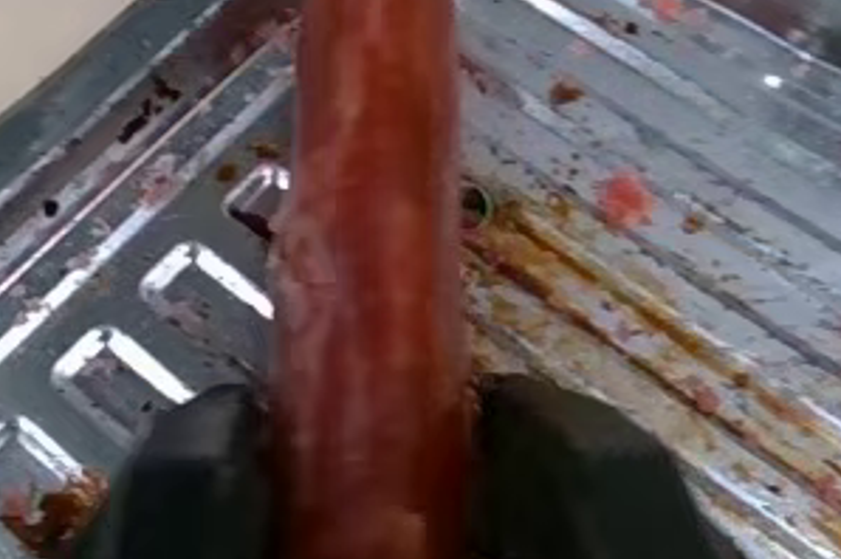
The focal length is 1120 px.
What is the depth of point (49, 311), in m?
0.119
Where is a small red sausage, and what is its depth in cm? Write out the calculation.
Pixel: (371, 297)
Endpoints: (268, 397), (474, 405)
Apparent span = sqrt((474 - 268)^2 + (405 - 397)^2) = 206 px
Actual span: about 1.7 cm
Distance from the camera = focal length * actual span / apparent span = 1120 * 1.7 / 206 = 9.2 cm
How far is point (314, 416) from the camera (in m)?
0.087
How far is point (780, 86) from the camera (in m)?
0.132
